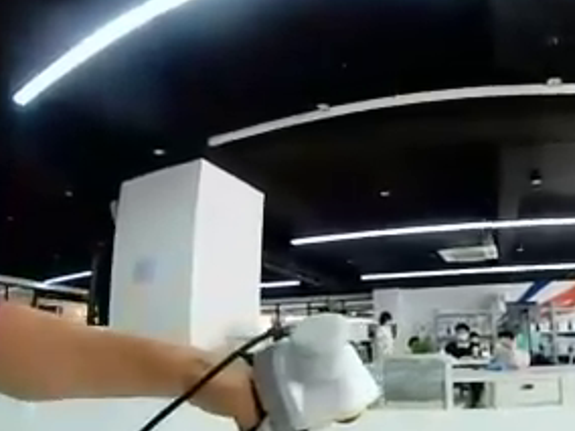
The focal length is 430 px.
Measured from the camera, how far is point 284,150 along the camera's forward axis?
3938 millimetres

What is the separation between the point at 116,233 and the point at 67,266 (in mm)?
2806

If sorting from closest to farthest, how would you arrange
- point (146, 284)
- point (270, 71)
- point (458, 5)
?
point (458, 5), point (270, 71), point (146, 284)

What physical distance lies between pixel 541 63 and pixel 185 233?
3.022m

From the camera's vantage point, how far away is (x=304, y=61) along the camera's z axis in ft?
9.671

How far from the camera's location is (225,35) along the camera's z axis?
2734 millimetres

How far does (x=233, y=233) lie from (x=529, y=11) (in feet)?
9.867

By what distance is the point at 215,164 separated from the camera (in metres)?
4.099

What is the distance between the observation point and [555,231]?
473.0cm

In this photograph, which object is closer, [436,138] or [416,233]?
[436,138]

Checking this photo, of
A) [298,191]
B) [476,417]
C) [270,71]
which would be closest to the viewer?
[476,417]

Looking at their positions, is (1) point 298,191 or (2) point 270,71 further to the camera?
(1) point 298,191

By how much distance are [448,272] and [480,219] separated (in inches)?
35.13

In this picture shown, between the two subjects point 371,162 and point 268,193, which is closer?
point 371,162

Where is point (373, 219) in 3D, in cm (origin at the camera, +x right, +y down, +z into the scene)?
(105.6, 4.4, 523.1)

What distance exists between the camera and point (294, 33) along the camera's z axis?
270.9cm

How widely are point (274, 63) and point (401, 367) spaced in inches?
88.26

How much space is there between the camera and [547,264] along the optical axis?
5066 millimetres

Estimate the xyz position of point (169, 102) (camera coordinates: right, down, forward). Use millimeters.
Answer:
(-991, -950, 3357)

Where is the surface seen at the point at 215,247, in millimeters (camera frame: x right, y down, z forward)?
(-621, 260, 3666)

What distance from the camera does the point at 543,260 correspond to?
16.931 feet

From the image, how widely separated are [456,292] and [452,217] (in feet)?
3.408

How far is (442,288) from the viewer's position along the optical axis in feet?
17.366
